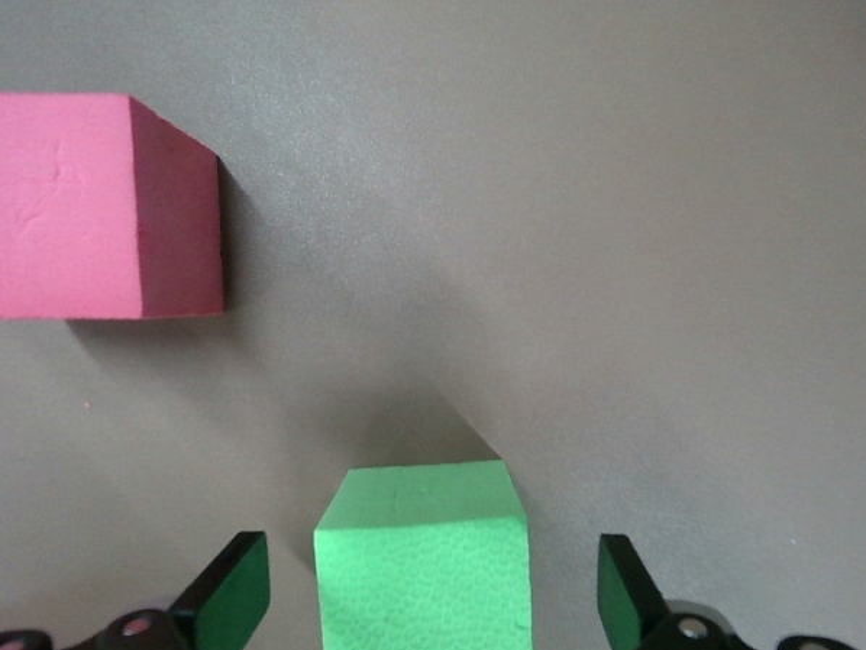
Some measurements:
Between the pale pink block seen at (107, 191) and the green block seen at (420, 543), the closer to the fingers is the green block.
